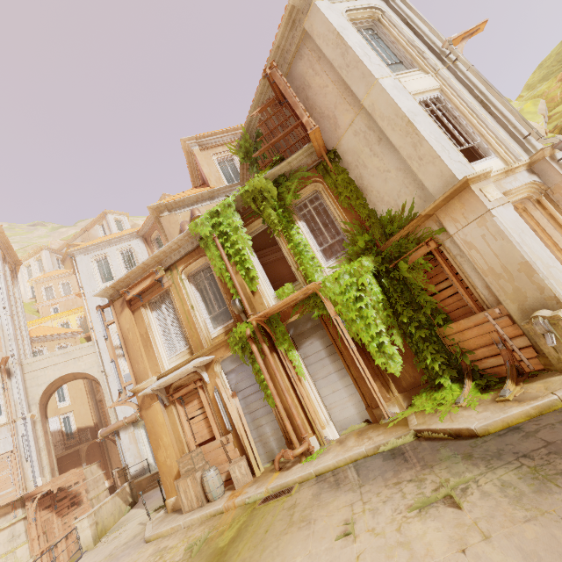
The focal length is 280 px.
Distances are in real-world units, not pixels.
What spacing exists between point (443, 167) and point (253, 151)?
8950 mm

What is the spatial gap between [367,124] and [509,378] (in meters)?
7.75

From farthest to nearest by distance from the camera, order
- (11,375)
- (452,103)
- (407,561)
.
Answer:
(11,375)
(452,103)
(407,561)

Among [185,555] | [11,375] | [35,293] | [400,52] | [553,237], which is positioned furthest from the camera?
[35,293]

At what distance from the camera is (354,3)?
9.46 m

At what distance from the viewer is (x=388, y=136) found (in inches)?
315

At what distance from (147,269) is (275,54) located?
9.77 metres

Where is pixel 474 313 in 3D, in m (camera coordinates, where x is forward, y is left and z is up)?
(7.33, -5.05, -0.84)

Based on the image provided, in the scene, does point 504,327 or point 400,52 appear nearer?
point 504,327

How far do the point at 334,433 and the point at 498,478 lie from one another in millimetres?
5371

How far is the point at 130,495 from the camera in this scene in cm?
1535

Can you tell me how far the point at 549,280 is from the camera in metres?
5.84

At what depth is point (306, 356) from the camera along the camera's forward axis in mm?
9625

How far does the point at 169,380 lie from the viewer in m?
10.5

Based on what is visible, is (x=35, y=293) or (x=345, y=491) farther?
(x=35, y=293)

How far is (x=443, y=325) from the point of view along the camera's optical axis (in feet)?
25.9

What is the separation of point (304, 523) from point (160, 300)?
963cm

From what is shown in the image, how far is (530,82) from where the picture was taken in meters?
21.5

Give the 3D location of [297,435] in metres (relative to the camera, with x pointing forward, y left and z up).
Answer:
(8.90, -0.51, -4.88)

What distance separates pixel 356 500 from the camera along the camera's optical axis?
17.3 feet

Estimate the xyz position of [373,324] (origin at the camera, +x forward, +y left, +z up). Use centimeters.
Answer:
(856, -282, -132)

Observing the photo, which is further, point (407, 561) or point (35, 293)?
point (35, 293)

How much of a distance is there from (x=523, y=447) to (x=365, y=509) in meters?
2.75
